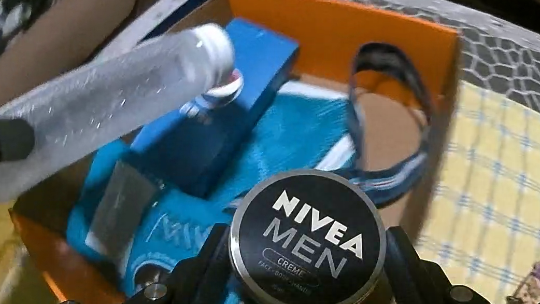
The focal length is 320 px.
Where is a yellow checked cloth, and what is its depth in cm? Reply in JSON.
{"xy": [527, 190], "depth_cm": 23.7}
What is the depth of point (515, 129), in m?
0.273
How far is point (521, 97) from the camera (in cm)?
30.3
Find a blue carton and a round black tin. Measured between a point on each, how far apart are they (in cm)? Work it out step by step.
Blue carton: at (190, 145), depth: about 24.4 cm
Round black tin: at (305, 234), depth: about 11.1 cm
Difference across the image: about 9.9 cm
Depth difference = 24.4 - 11.1 = 13.3 cm
Straight-line distance = sqrt(difference across the image^2 + depth difference^2) = sqrt(9.9^2 + 13.3^2) = 16.6 cm
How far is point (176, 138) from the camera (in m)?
0.247
